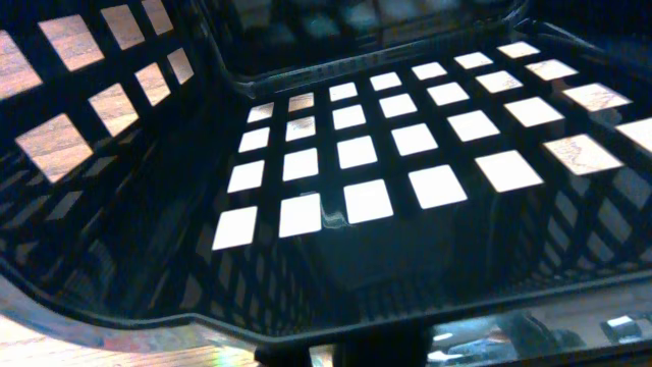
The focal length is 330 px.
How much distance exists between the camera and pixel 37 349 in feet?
0.63
